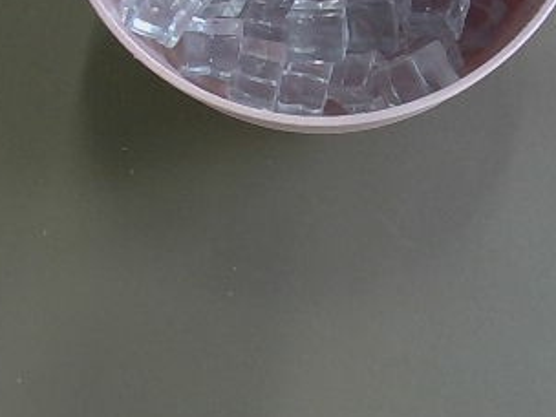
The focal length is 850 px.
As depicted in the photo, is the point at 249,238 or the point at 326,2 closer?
the point at 326,2

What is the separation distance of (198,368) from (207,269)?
0.045m

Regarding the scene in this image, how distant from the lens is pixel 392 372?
375mm

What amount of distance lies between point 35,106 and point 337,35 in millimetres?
156

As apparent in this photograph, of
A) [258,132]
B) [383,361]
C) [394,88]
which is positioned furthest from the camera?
[258,132]

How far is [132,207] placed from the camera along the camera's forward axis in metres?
0.397

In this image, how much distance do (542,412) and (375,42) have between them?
177 millimetres

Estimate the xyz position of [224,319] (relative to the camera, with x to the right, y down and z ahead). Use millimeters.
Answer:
(-25, 51, 384)

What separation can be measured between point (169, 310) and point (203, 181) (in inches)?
2.43

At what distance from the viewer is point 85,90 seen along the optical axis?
1.341 ft

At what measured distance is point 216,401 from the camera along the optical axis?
0.377 meters

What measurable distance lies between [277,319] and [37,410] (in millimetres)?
116

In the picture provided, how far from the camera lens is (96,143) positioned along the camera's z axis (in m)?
0.403

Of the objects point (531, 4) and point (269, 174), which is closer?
point (531, 4)

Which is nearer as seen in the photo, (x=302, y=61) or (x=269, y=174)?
(x=302, y=61)

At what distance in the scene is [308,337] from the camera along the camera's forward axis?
0.380m

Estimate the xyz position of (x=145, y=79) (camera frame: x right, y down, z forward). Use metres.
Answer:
(-0.063, -0.061, 0.408)

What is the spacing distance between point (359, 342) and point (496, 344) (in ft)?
0.201

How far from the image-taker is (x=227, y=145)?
400mm

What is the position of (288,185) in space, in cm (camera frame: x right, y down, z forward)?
(0.5, -1.1, 39.5)

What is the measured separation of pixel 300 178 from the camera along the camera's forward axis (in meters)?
0.395

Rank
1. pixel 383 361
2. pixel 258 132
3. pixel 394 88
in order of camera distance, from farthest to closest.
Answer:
1. pixel 258 132
2. pixel 383 361
3. pixel 394 88

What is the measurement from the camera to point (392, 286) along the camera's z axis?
382mm
